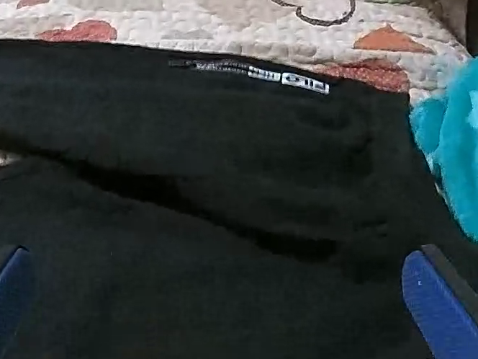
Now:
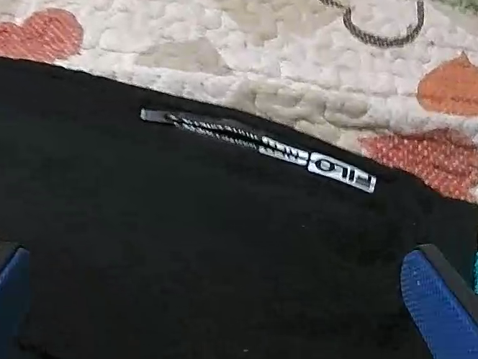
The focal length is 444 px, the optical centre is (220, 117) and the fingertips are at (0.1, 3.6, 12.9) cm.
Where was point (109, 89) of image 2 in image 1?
[144, 52]
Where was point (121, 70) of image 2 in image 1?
[150, 42]
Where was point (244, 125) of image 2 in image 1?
[236, 61]
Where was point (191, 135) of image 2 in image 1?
[201, 72]
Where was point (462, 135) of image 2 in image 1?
[388, 61]
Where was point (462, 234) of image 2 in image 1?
[396, 110]
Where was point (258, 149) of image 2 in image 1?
[246, 74]
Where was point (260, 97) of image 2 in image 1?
[244, 49]
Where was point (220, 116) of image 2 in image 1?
[220, 58]
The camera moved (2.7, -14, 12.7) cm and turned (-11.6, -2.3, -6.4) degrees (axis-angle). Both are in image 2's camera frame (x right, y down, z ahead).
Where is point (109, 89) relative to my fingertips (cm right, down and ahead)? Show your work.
In image 1: (144, 52)
Lens distortion: small
Corrected for the turn = (144, 52) rotated by (11.6, 2.3, 6.4) degrees = (172, -51)
Disparity in y = -51 - 89 = -140 px
Pixels from centre = -51 - 117 = -168 px
Depth = (focal length * move down - pixels from centre * move ahead) / disparity = (444 * (-14) - (-168) * 12.7) / (-140) = (-6216 - (-2133.6)) / (-140) = -4082.4 / (-140) = 29.2 cm
Right of the camera ≈ -7.5 cm
Down from the camera ≈ -1.9 cm
Offset = (right, down, depth) - fingertips = (-7.5, -1.9, 29.2) - (0.1, 3.6, 12.9) = (-7.6, -5.5, 16.3) cm
Would the fingertips close on that exact spot? no
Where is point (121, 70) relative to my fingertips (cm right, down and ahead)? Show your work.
In image 1: (150, 42)
Lens distortion: small
Corrected for the turn = (150, 42) rotated by (11.6, 2.3, 6.4) degrees = (179, -61)
Disparity in y = -61 - 70 = -131 px
Pixels from centre = -61 - 117 = -178 px
Depth = (focal length * move down - pixels from centre * move ahead) / disparity = (444 * (-14) - (-178) * 12.7) / (-131) = (-6216 - (-2260.6)) / (-131) = -3955.4 / (-131) = 30.2 cm
Right of the camera ≈ -6.9 cm
Down from the camera ≈ -3.3 cm
Offset = (right, down, depth) - fingertips = (-6.9, -3.3, 30.2) - (0.1, 3.6, 12.9) = (-7.0, -6.9, 17.3) cm
Would the fingertips close on that exact spot? no
